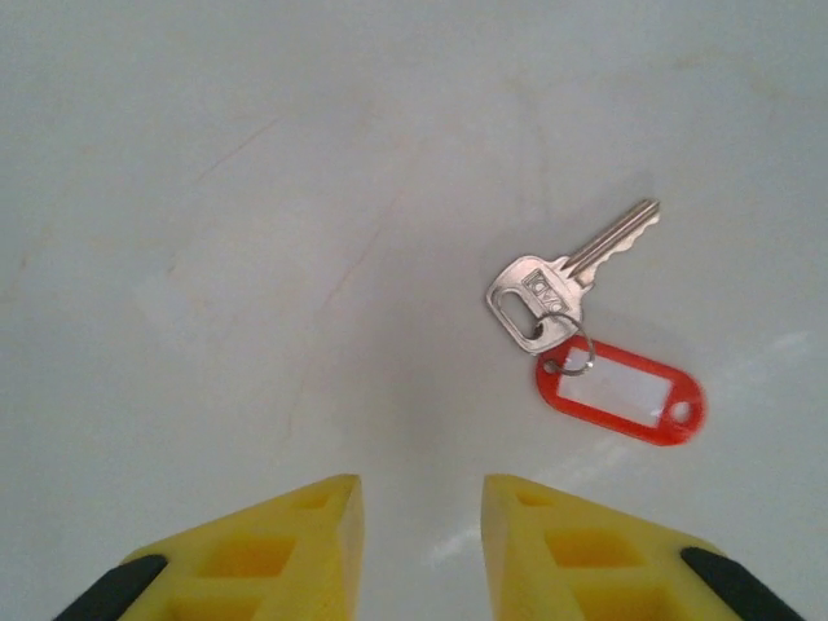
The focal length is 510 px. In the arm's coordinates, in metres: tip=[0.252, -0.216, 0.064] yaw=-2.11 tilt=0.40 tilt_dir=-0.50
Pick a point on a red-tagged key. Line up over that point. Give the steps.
Red-tagged key: pixel (569, 277)
Spot straight below the gripper: (426, 424)
Offset right in the image ≈ 0.040 m
Offset up in the image ≈ 0.040 m
Image right, in the arm's axes = (cos(yaw), sin(yaw)) = (cos(-2.11), sin(-2.11)) = (-0.513, -0.858)
Image up, in the arm's axes = (-sin(yaw), cos(yaw)) = (0.858, -0.513)
Move = offset right · image right + offset up · image up = 0.040 · (-0.513, -0.858) + 0.040 · (0.858, -0.513) = (0.014, -0.055) m
Target = tip + move = (0.252, -0.216) + (0.014, -0.055) = (0.266, -0.271) m
Length of the move = √(0.014² + (-0.055)²) = 0.057 m
Lined up before moving (within 0.02 m)? 0.057 ≥ 0.02, so no
